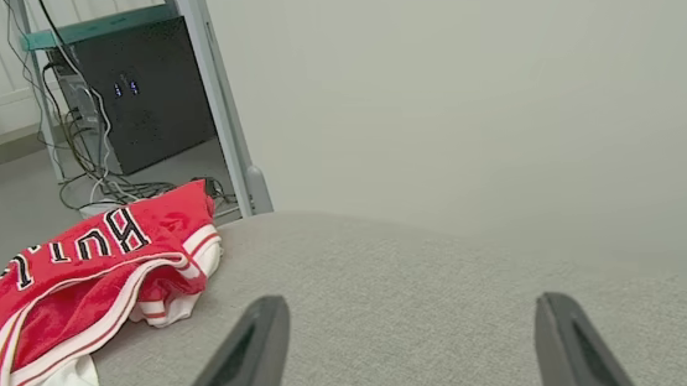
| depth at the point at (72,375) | 15in |
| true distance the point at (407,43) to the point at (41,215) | 56in |
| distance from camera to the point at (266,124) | 44in |
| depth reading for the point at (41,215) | 72in |
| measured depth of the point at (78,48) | 67in |
